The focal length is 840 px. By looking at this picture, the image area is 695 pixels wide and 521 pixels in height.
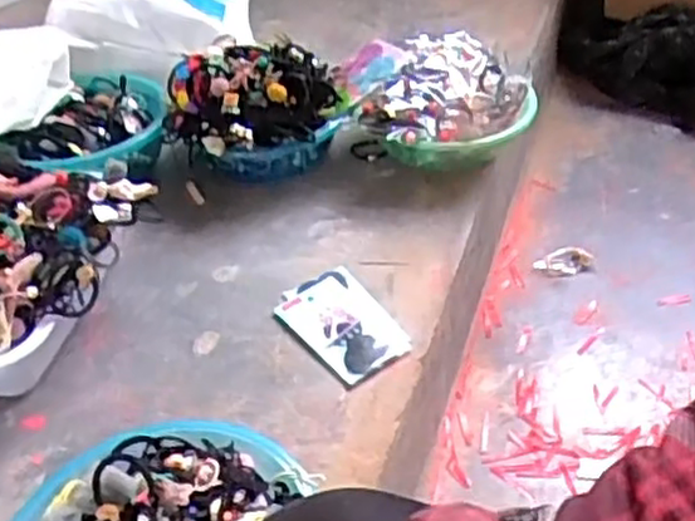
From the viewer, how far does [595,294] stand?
1.17m

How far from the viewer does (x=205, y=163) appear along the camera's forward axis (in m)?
1.05

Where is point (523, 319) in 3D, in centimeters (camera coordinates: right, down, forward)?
(24.2, 8.1, 114.0)

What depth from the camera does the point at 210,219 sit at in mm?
1069

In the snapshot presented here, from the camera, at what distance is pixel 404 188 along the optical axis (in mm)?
1056

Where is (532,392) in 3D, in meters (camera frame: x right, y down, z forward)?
(0.231, 0.164, 1.037)

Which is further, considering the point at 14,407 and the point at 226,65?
the point at 226,65

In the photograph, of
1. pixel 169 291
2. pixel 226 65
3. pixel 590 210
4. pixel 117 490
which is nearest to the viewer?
pixel 117 490

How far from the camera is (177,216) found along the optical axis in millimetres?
1067

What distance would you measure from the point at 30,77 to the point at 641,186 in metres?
0.93

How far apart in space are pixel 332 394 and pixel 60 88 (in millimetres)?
572

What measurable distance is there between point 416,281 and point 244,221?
23.7cm

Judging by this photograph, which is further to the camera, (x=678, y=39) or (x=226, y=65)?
(x=678, y=39)

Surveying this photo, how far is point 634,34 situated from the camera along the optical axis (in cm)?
150.5

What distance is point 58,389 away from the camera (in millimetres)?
846

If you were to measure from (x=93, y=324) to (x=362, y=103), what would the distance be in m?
0.40

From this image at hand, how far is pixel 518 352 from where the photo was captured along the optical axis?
1097 millimetres

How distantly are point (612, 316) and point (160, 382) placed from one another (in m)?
0.62

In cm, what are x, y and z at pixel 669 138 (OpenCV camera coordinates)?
(57.6, -21.8, 144.2)

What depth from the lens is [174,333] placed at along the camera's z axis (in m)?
0.88

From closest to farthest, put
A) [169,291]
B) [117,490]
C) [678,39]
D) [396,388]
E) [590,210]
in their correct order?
[117,490]
[396,388]
[169,291]
[590,210]
[678,39]

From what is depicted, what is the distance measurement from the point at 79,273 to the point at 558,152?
0.88 metres

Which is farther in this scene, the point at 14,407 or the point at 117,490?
the point at 14,407
